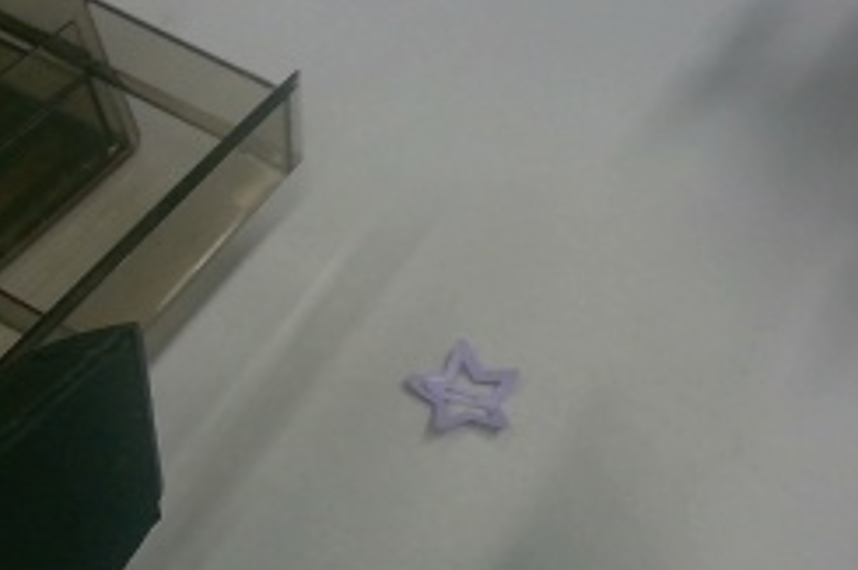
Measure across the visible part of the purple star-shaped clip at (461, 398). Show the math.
Actual size ≈ 2.4 cm
Edges: (431, 421), (499, 371)
Apparent size = sqrt((499 - 431)^2 + (421 - 371)^2) = 84 px
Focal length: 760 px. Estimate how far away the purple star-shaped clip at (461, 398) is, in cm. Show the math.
Distance = focal length * actual size / apparent size = 760 * 2.4 / 84 = 21.7 cm
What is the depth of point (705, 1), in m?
0.314
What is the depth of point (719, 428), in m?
0.208
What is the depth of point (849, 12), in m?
0.319
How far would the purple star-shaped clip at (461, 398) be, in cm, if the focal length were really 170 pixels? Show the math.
Distance = focal length * actual size / apparent size = 170 * 2.4 / 84 = 4.9 cm
